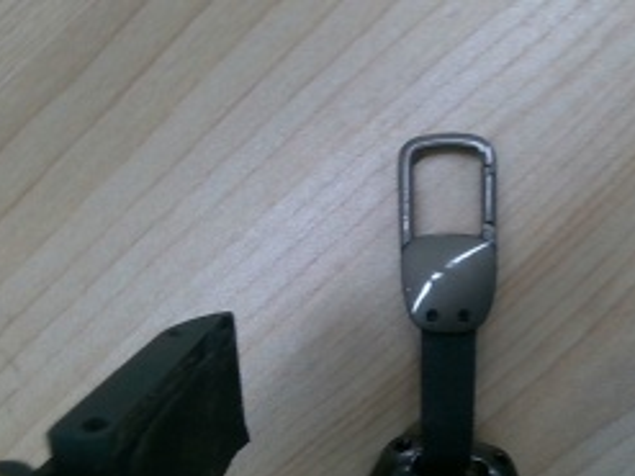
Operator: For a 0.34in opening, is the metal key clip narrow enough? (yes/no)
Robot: no
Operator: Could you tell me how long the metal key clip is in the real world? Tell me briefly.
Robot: That's around 1.7in.
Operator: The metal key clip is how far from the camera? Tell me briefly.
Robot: 4.8in, roughly.
